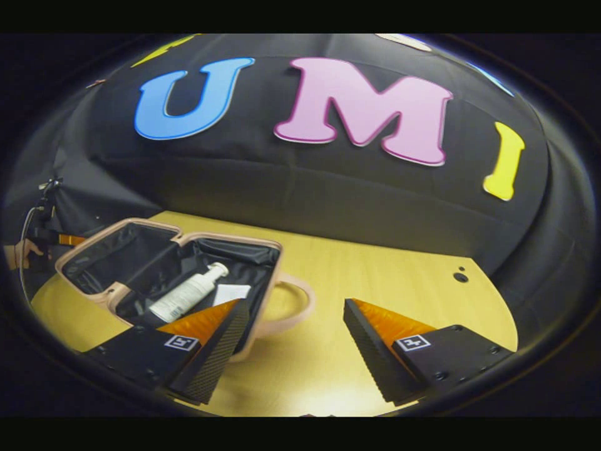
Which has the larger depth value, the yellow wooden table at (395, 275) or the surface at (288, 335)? the yellow wooden table at (395, 275)
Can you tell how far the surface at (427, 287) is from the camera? 37.4 centimeters
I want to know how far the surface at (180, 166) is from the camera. 43.1 centimeters
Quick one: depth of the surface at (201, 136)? 36.7 centimeters
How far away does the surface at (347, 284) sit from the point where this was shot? 37.2 centimeters
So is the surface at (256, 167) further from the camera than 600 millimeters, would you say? no
